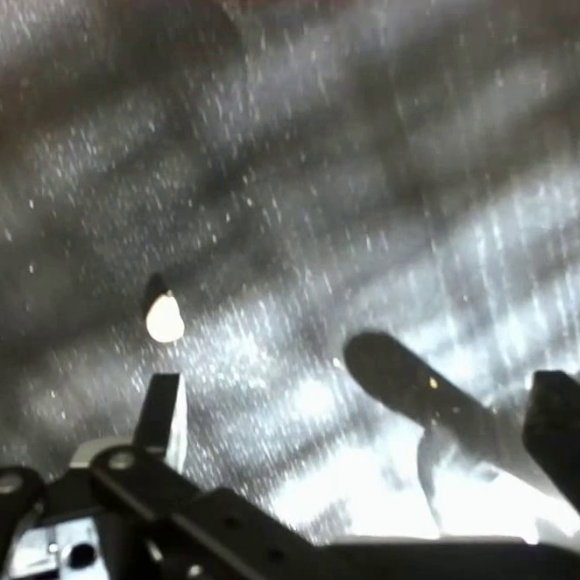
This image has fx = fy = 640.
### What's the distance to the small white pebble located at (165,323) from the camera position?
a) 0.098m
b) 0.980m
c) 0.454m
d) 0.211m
d

